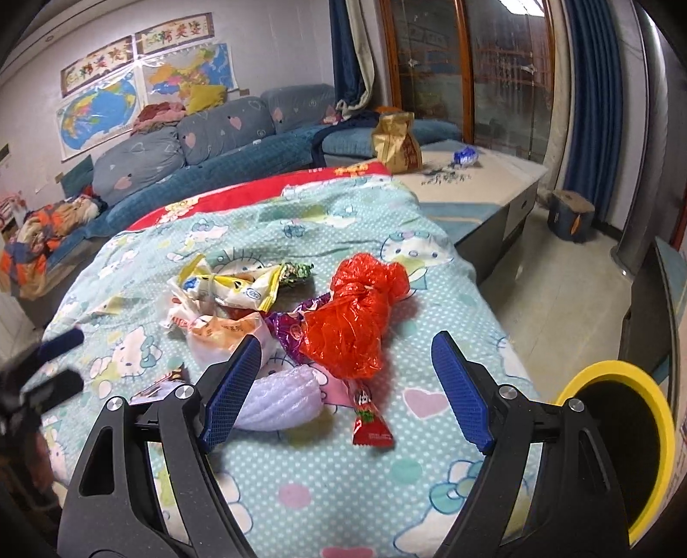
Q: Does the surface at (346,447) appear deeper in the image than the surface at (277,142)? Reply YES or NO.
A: NO
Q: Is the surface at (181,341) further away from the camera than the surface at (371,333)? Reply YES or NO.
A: YES
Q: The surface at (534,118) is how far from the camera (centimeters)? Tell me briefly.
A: Maybe 142 centimetres.
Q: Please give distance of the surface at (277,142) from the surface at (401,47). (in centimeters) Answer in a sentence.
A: They're about 163 centimetres apart.
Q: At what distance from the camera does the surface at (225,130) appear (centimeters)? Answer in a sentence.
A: Its depth is about 208 centimetres.
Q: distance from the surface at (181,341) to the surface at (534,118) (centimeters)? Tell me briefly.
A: 246 centimetres or so.
